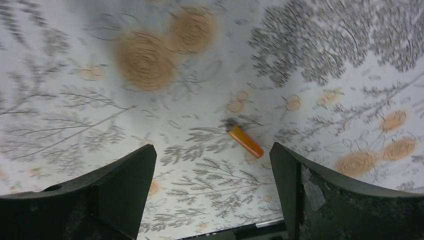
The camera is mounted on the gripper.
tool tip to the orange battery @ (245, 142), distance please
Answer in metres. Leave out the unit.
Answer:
0.049
